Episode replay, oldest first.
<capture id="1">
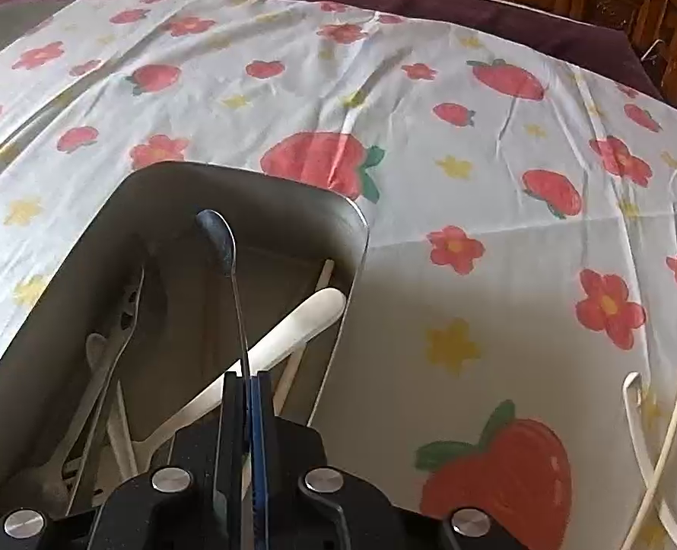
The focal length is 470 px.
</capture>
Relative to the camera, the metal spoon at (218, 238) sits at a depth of 194 mm.
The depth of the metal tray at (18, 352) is 153 mm.
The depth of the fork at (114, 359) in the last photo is 205 mm.
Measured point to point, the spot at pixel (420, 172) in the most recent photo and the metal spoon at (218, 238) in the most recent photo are 169 mm apart.
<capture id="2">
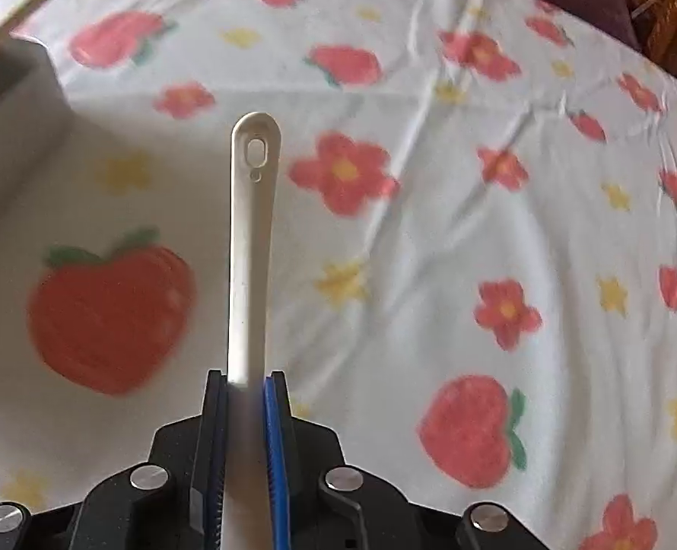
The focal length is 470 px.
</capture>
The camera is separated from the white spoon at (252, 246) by 139 mm.
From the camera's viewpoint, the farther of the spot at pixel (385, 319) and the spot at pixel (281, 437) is the spot at pixel (385, 319).
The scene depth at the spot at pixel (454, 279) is 224 mm.
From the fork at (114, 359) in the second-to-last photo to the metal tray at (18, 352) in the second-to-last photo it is 56 mm.
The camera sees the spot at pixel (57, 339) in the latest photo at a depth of 179 mm.
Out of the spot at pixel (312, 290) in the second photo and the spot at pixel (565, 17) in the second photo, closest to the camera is the spot at pixel (312, 290) in the second photo.
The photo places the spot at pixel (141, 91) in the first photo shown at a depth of 357 mm.
